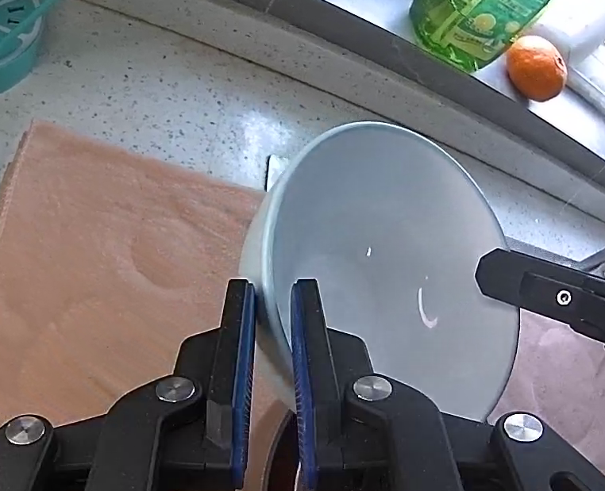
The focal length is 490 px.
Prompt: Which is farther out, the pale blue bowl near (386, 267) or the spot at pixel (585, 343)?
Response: It's the spot at pixel (585, 343).

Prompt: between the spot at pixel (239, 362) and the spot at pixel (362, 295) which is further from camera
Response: the spot at pixel (362, 295)

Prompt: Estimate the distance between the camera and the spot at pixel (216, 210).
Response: The spot at pixel (216, 210) sits about 12.1 in away.

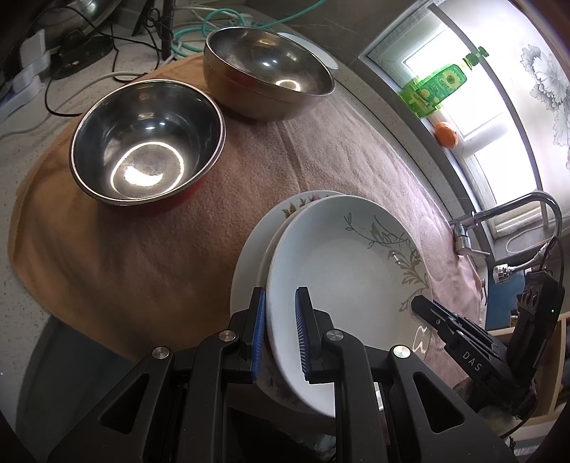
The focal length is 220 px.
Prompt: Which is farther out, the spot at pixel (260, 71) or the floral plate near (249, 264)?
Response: It's the spot at pixel (260, 71).

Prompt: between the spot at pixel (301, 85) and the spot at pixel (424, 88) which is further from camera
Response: the spot at pixel (424, 88)

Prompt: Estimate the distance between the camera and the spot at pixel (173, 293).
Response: The spot at pixel (173, 293) sits about 5.6 in away.

